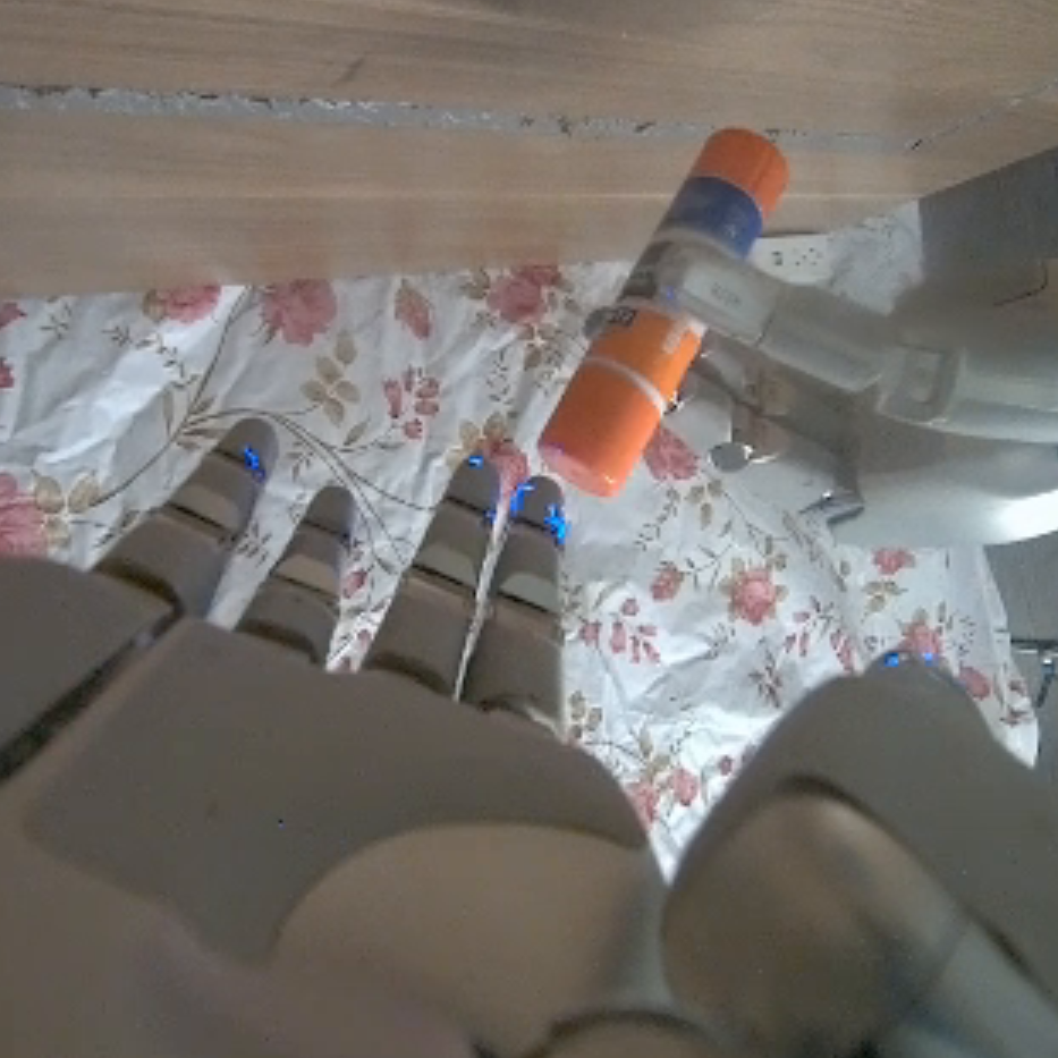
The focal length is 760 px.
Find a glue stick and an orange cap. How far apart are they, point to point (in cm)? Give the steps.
Glue stick: at (627, 382), depth ≈ 20.9 cm
Orange cap: at (739, 158), depth ≈ 21.6 cm
Difference across the image ≈ 6.8 cm
Depth difference = 21.6 − 20.9 = 0.7 cm
Straight-line distance = √(difference across the image² + depth difference²) = √(6.8² + 0.7²) = 6.8 cm
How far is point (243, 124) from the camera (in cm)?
32.7
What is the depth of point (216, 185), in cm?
38.5
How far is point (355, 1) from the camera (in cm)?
26.2
